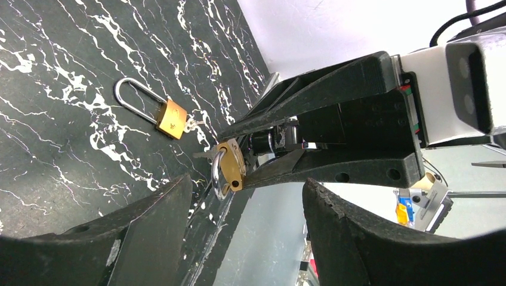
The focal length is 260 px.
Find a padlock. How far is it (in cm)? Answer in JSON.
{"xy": [169, 122], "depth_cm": 42.1}
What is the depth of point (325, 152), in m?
0.20
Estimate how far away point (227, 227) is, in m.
0.54
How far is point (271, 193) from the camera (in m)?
0.72
